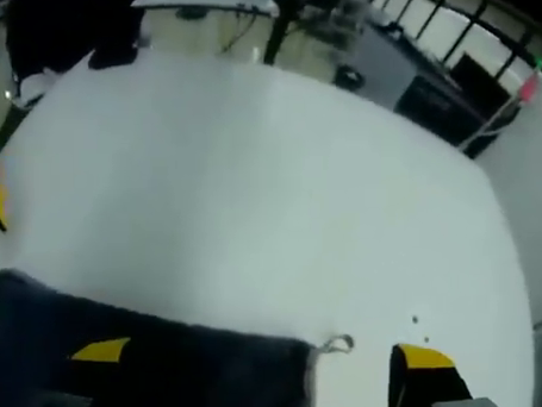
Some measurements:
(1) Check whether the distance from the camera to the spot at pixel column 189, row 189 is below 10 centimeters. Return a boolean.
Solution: false
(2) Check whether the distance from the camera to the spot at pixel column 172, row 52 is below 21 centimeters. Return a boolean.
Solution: false
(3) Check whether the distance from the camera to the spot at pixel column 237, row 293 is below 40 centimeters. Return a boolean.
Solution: true
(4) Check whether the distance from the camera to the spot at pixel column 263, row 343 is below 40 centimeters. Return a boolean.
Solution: true
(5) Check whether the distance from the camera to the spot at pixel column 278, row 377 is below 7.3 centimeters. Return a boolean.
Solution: false
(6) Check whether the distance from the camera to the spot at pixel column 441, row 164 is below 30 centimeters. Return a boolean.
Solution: false
